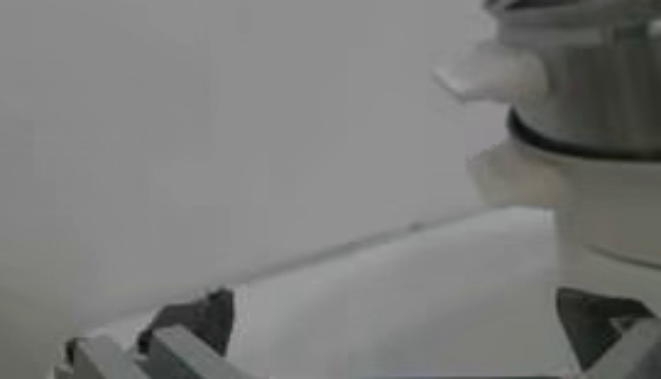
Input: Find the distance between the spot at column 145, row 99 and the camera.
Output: Estimated at 731 millimeters.
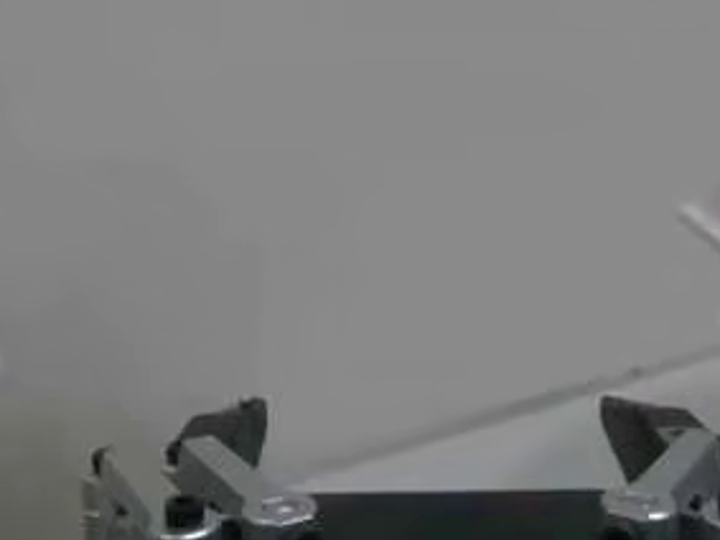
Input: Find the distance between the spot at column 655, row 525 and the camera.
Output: Estimated at 154 millimeters.
